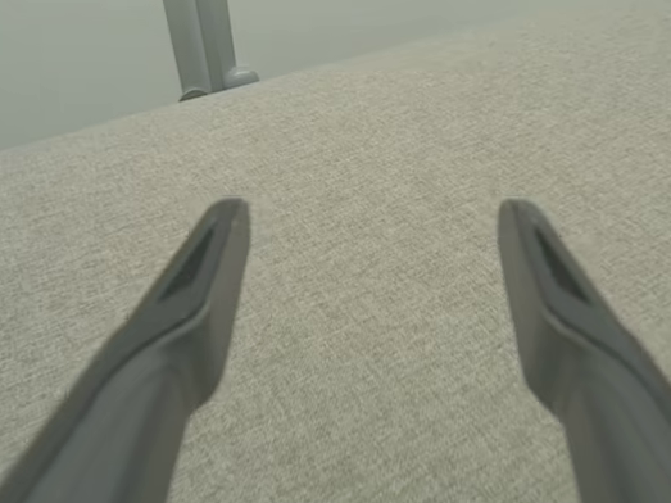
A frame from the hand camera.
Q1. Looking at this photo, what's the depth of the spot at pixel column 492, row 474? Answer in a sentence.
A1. The spot at pixel column 492, row 474 sits about 16.1 centimeters away.

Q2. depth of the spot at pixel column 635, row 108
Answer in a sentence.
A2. It's 29.9 centimeters away.

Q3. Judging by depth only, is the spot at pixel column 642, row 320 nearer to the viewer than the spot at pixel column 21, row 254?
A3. yep

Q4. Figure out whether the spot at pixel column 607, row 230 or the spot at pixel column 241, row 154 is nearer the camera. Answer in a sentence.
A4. That's the spot at pixel column 607, row 230.

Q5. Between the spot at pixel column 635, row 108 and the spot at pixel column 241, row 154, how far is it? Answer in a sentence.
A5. I get 19.3 centimeters.

